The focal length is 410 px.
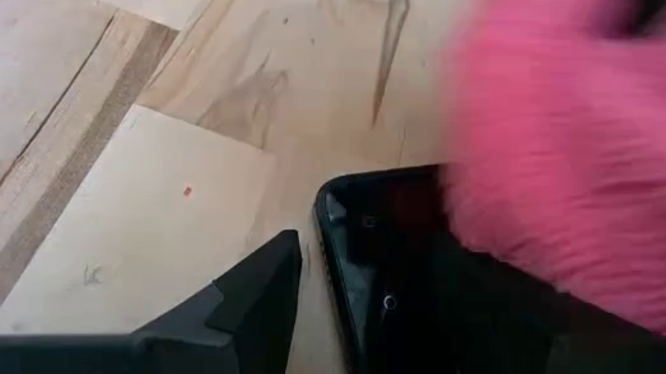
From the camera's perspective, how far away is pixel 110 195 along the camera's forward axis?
10.1 cm

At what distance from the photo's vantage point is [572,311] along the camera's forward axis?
0.064 m

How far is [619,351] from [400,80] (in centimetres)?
9.8

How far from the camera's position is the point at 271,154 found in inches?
4.43

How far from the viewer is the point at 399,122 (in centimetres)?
12.3

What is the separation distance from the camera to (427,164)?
12.0 cm

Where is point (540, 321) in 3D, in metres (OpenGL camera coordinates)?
(0.031, -0.020, -0.062)

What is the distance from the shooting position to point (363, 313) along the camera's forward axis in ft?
0.321

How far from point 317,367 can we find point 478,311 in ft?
0.128

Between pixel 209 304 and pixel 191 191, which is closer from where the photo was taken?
pixel 209 304

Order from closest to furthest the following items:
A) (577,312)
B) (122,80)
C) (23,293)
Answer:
(577,312) < (23,293) < (122,80)

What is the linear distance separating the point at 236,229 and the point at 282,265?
2.4cm

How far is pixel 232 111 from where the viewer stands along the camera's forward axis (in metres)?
0.115

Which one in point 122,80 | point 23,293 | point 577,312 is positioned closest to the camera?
point 577,312

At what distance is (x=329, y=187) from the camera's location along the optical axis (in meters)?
0.108

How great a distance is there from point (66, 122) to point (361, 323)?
91 mm

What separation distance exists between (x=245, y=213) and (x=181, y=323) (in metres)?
0.047

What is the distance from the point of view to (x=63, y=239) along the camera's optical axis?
96mm

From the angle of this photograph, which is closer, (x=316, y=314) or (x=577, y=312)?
(x=577, y=312)

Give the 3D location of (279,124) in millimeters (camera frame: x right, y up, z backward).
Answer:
(-15, 18, -116)

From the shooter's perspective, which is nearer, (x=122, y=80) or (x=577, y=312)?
(x=577, y=312)

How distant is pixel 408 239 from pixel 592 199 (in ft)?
0.143

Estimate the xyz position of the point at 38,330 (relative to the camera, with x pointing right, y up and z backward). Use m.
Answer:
(-0.064, -0.031, -0.088)
